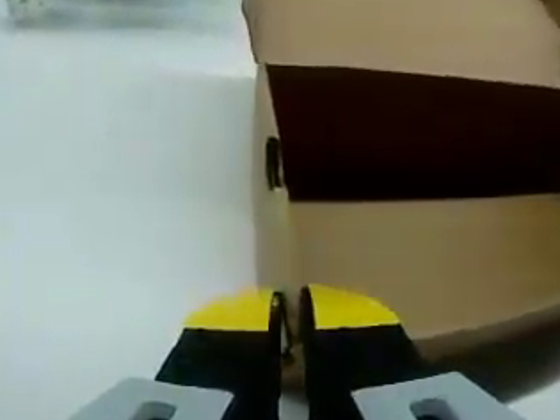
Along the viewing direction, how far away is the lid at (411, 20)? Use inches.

Around 9.2 in.

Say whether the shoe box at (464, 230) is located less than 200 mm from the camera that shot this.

No

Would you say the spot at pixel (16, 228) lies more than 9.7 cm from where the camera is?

Yes

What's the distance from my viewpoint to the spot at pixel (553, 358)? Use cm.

That's 19.5 cm.

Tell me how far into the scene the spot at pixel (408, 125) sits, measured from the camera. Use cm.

Looks like 23.2 cm.

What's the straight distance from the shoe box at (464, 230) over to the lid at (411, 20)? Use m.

~0.157 m

